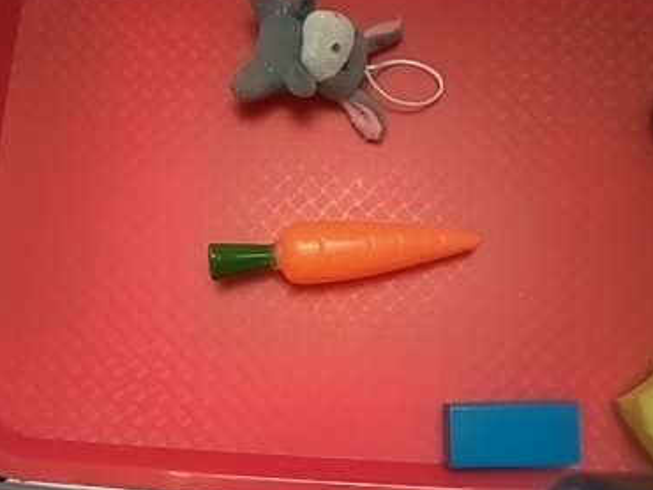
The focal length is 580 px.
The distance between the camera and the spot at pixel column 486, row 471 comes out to 27 centimetres.
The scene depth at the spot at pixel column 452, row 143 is 32 centimetres.
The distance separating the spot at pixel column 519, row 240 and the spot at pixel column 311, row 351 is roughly 12 centimetres.
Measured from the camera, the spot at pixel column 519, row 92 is 32 centimetres away.
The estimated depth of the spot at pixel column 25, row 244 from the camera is 30 centimetres.
